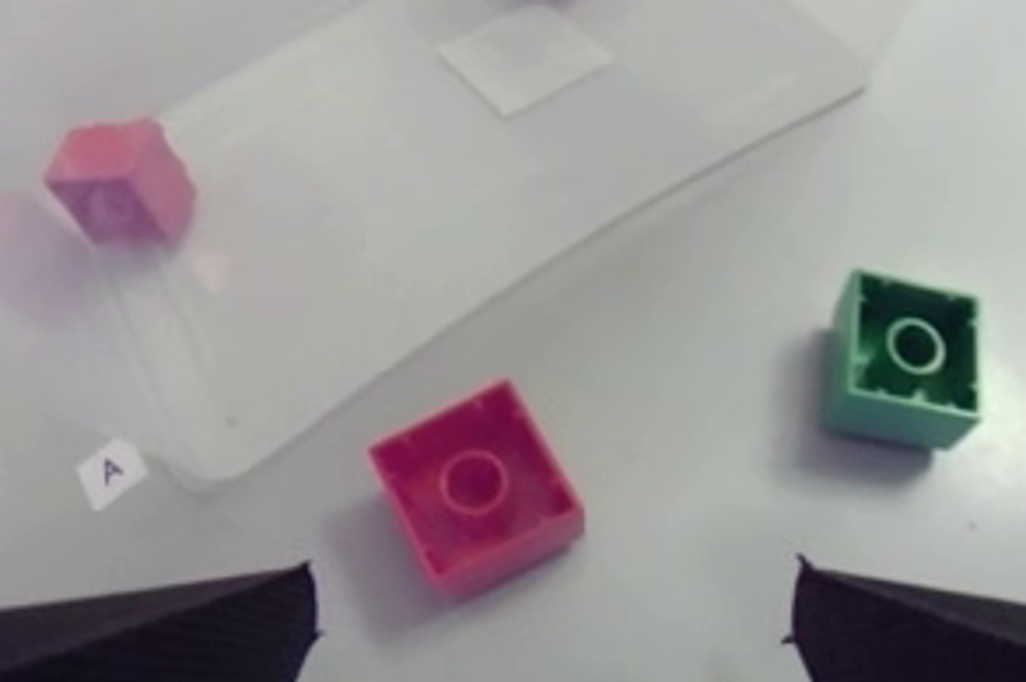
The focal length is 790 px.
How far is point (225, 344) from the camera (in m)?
0.192
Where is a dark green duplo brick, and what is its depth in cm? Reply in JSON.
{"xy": [908, 330], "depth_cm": 16.0}
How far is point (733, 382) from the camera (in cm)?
18.0
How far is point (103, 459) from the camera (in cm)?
18.0
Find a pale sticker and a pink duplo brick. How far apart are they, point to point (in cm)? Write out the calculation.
Pale sticker: pixel (113, 470), depth ≈ 17.9 cm
Pink duplo brick: pixel (481, 491), depth ≈ 15.9 cm
Gap across the image ≈ 9.7 cm
Depth gap = 17.9 - 15.9 = 2.0 cm
Total distance = sqrt(gap across the image^2 + depth gap^2) = sqrt(9.7^2 + 2.0^2) = 9.9 cm
